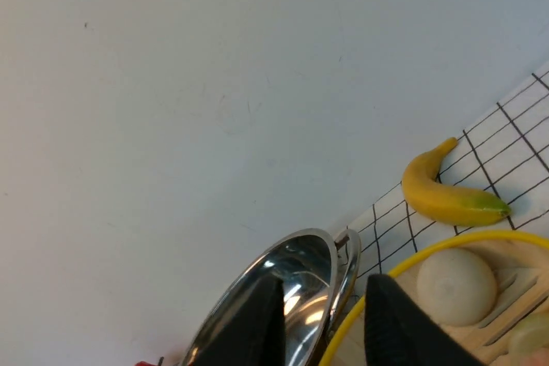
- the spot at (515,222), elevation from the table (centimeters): 0.0
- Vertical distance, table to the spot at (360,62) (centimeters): 14.3
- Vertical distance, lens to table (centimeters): 25.1
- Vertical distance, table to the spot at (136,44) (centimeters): 34.3
